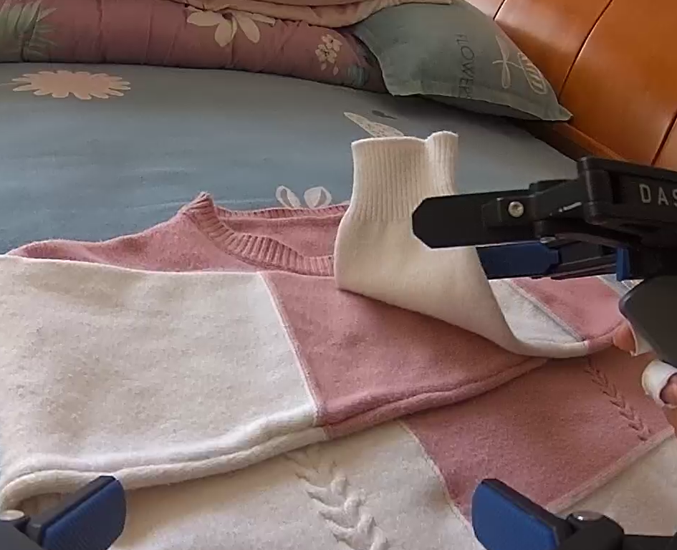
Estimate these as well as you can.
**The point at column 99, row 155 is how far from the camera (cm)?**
Approximately 41.6 centimeters

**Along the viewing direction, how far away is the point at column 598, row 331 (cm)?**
Approximately 37.4 centimeters

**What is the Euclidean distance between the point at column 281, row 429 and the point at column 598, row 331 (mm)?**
Approximately 276 millimeters

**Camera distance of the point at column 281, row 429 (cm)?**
Approximately 21.5 centimeters

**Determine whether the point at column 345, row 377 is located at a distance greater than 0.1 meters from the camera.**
Yep

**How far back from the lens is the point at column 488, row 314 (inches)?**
Approximately 11.2 inches

